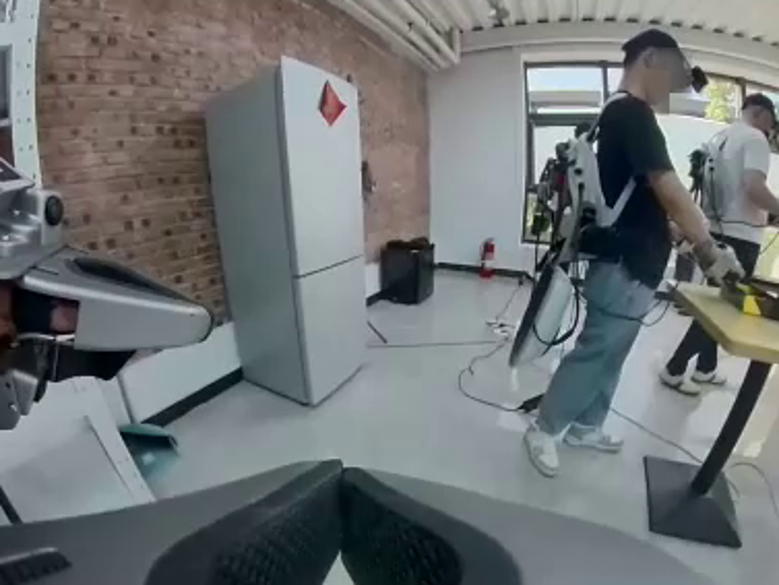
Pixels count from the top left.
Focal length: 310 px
(1) Width across the grey fridge @ (296, 222), please.
Solution: 70.3 cm wide.
(2) What's the depth of the grey fridge @ (296, 222) in this frame?
Solution: Depth: 114.1 cm.
